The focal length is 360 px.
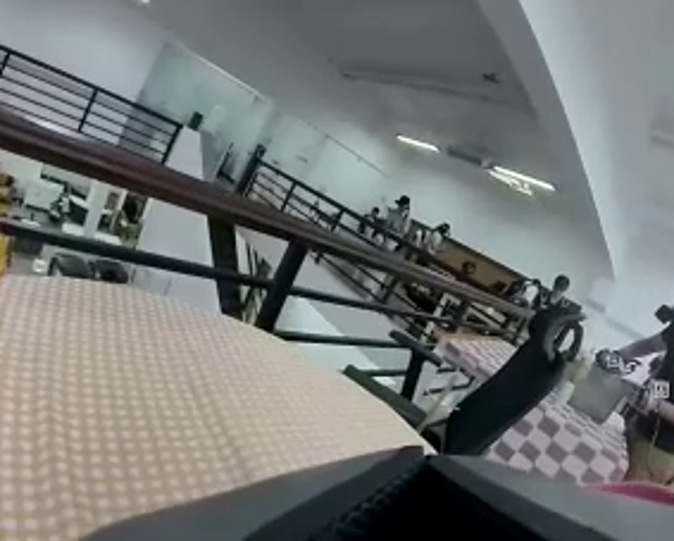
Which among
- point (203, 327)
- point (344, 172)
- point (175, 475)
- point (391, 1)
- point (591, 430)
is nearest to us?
point (175, 475)

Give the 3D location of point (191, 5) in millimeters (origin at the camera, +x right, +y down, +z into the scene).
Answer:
(-2612, -4349, 5309)

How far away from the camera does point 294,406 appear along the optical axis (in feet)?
2.268

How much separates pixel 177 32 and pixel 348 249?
252.83 inches

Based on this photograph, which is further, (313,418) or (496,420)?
(496,420)

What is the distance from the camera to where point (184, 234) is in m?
4.834

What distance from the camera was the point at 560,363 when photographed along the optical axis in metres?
0.886

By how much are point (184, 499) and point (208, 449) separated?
0.329 ft

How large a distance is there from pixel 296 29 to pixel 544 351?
746.0 cm

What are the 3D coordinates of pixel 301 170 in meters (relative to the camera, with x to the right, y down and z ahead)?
(-0.853, -2.276, 8.238)

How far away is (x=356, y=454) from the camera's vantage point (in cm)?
62.6

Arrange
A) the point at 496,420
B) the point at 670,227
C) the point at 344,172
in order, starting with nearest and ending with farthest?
the point at 496,420 → the point at 670,227 → the point at 344,172

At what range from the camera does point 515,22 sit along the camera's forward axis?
1372mm

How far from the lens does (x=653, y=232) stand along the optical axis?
5.194 m

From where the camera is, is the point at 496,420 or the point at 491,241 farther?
the point at 491,241

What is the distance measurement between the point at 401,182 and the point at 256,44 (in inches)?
165.90

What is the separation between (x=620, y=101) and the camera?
2.392 m

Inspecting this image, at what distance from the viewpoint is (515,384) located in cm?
103.3

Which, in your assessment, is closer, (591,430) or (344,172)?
(591,430)

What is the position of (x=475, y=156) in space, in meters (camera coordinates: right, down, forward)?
(2.781, -2.418, 6.897)

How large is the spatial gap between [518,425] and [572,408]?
0.385m

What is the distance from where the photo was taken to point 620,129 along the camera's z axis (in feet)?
8.710

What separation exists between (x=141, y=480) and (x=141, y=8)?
24.537 ft
